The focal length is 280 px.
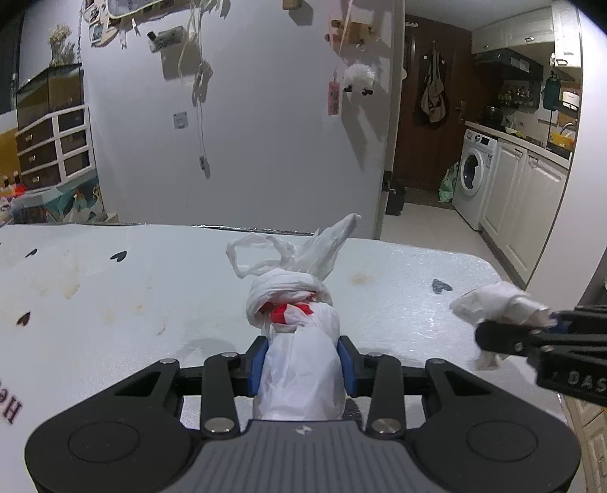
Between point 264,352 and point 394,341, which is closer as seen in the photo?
point 264,352

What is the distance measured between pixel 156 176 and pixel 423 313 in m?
1.024

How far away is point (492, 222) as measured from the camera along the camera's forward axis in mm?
1825

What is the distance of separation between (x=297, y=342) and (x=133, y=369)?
17.2 centimetres

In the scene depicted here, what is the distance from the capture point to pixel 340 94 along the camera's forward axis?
67.9cm

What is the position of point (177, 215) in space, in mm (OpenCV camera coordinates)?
(-486, -239, 1004)

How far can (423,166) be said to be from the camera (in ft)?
8.638

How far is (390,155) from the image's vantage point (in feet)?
2.644

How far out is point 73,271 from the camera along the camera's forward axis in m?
0.311

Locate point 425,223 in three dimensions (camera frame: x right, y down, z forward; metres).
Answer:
(1.034, -0.453, 2.205)

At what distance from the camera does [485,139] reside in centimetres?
180.0

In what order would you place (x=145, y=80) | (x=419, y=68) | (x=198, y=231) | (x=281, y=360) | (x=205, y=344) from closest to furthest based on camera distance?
(x=281, y=360) < (x=205, y=344) < (x=198, y=231) < (x=145, y=80) < (x=419, y=68)

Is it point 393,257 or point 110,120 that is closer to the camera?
point 393,257

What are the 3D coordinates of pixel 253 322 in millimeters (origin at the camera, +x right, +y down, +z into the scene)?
(-29, 26, 162)

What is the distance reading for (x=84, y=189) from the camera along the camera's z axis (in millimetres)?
868

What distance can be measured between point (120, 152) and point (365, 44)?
94.8cm

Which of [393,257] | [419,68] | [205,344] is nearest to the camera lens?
[205,344]

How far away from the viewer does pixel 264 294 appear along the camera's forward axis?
0.155 meters

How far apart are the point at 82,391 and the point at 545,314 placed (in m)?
0.344

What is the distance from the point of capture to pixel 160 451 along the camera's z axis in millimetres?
47

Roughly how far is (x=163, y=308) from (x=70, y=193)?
0.999 metres

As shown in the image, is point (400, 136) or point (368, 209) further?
point (400, 136)

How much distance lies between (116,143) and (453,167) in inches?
109.35
